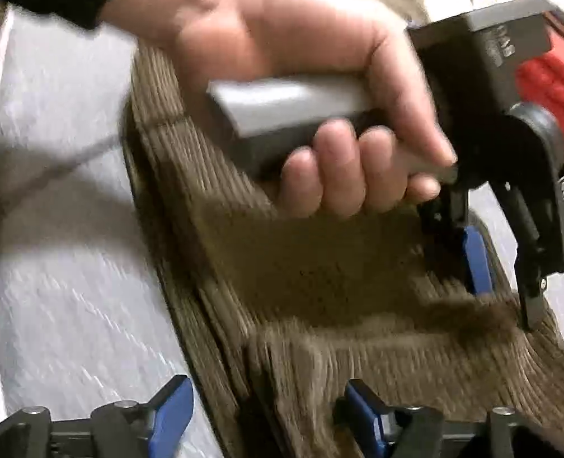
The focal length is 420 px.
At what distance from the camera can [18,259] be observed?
0.19 metres

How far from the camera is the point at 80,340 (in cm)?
17.2

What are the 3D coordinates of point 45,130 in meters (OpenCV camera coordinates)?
(-0.187, -0.085, 0.290)

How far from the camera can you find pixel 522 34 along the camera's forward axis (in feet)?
0.59

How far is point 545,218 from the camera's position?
19.1cm

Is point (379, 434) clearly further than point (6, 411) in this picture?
No

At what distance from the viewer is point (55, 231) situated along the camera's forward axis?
21.6 cm

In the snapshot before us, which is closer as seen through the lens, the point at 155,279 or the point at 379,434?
the point at 379,434

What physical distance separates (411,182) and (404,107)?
4.0 cm

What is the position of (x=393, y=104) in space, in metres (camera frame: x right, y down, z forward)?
(0.052, -0.060, 0.186)

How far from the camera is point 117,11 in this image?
0.18 metres

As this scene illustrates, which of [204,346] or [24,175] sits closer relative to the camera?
[204,346]

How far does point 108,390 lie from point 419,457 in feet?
0.45

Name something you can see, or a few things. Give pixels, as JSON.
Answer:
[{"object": "pants", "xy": [385, 304]}]

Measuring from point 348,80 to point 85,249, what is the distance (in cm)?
16.4

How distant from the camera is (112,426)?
7.8 cm

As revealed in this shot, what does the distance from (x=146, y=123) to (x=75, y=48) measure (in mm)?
246

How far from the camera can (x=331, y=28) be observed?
18.3 cm
